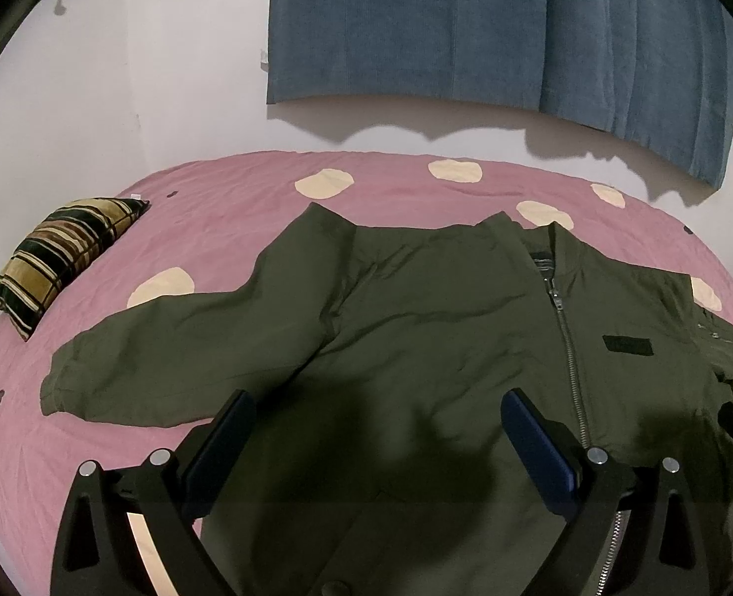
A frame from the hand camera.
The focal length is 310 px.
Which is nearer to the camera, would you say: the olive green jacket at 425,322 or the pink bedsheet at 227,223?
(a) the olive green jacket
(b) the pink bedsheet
(a)
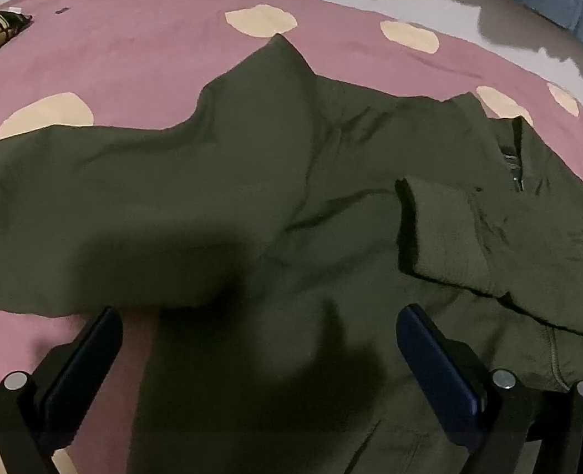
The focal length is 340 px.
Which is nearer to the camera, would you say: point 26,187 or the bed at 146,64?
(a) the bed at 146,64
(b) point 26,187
(b)
